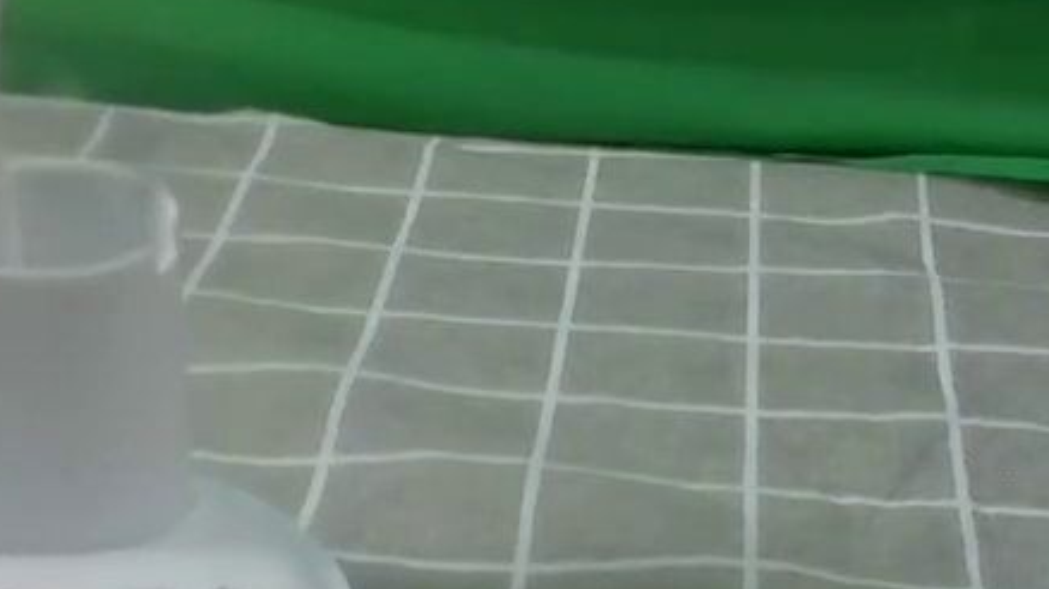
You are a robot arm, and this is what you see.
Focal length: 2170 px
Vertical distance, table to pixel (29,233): 3.3 inches.
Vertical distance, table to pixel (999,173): 0.0 inches.
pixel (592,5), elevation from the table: 1.5 inches.
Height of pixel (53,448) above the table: 2.1 inches.
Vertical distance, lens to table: 9.9 inches.
